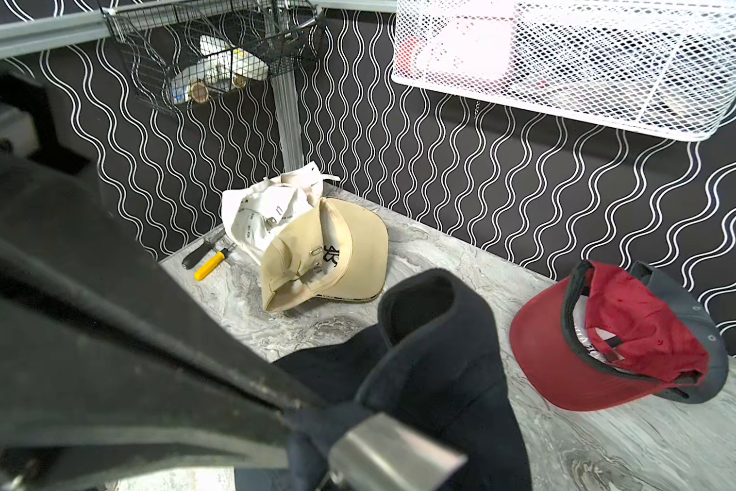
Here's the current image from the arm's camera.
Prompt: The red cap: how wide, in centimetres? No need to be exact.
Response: 22 cm.

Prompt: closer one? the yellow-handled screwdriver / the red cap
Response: The red cap.

